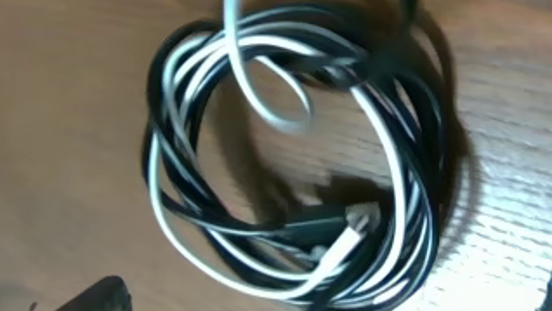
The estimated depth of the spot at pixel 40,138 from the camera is 32.3 centimeters.
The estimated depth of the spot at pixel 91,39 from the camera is 27.9 centimeters.
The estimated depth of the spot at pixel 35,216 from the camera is 34.2 centimeters.
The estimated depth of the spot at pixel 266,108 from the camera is 21.7 centimeters.
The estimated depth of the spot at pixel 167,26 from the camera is 24.5 centimeters.
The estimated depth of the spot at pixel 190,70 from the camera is 20.5 centimeters.
